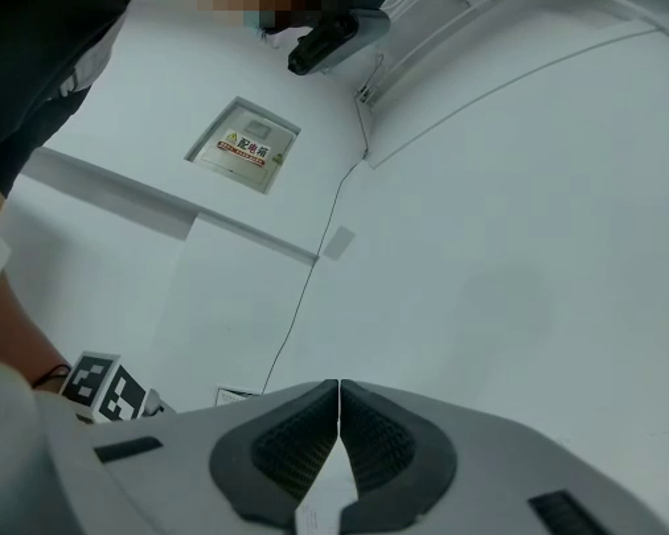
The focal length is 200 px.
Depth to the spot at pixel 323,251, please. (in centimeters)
roughly 112.8 centimeters
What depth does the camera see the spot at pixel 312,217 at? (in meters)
roughly 1.124 meters
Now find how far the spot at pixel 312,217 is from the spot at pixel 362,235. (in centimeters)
roughly 31.3 centimeters
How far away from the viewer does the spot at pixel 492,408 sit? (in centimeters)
roughly 29.7 centimeters
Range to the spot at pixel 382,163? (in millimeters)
roughly 1137 millimeters
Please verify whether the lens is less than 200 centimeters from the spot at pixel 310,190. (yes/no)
yes
